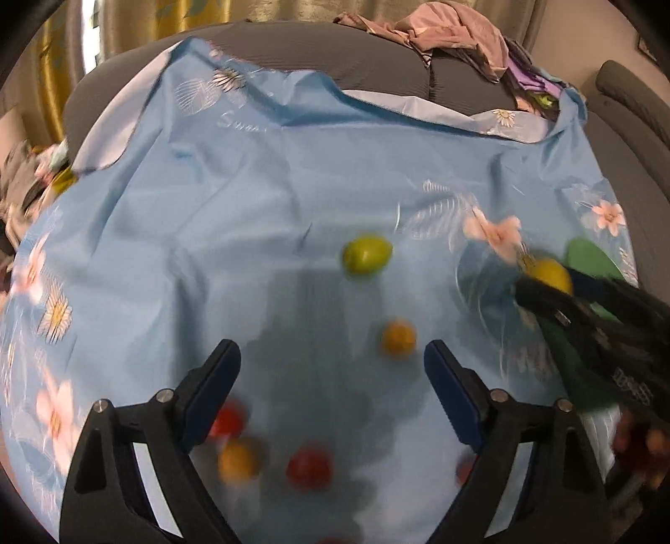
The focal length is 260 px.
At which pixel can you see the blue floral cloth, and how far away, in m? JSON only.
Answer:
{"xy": [251, 201], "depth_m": 0.215}

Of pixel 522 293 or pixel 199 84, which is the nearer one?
pixel 522 293

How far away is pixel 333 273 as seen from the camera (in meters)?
0.215

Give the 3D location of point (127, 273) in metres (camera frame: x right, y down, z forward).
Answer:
(-0.173, 0.000, 0.160)

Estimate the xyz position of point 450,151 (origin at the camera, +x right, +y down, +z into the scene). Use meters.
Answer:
(0.204, -0.219, 0.389)

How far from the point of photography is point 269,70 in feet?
0.926

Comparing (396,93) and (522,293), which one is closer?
(522,293)

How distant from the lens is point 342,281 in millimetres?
213

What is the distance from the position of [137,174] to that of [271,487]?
379mm

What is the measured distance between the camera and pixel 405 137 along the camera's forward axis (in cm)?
39.5

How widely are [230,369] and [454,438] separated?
162 millimetres

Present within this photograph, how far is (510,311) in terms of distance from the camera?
19.0cm

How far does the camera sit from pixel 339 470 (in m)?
0.130

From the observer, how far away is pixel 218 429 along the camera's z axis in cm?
12.2

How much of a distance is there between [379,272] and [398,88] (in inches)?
15.93

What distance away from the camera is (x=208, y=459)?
113 mm

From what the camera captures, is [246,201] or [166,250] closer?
[166,250]

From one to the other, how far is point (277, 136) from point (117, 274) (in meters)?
0.297
